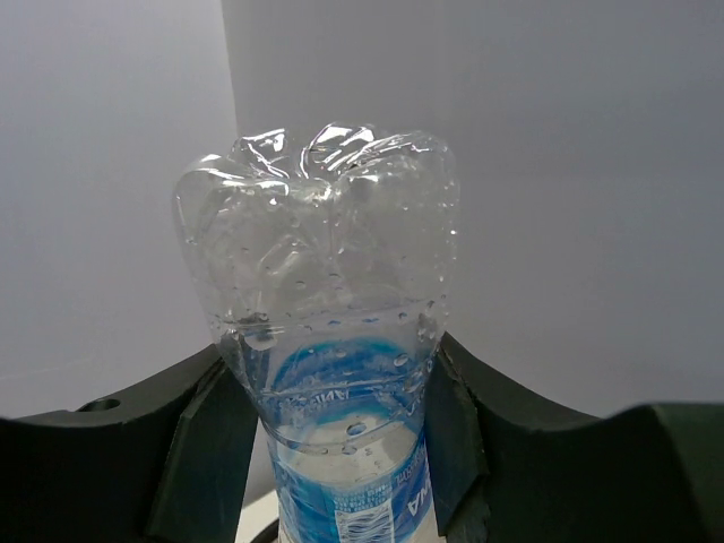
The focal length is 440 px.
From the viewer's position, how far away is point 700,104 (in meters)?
0.271

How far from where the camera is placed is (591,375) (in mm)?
359

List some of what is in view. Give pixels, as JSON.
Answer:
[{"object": "bottle", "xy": [334, 341]}]

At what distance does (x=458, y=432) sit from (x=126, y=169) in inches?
24.54

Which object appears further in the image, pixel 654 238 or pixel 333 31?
pixel 333 31

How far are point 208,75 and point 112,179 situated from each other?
0.206 m

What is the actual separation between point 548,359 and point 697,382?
4.25 inches

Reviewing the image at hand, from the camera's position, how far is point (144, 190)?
0.603m

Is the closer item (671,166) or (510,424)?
(510,424)

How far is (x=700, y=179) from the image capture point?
279mm

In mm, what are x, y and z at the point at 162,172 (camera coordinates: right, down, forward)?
(-280, -148, 615)

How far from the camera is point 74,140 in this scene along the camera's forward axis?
54.0 centimetres

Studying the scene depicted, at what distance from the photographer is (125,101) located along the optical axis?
572mm

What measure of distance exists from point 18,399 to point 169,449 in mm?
618

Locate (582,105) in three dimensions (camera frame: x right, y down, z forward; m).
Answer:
(0.161, -0.126, 0.322)

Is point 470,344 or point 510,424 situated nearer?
point 510,424

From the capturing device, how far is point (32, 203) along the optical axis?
521 millimetres

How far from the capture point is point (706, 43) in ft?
0.865
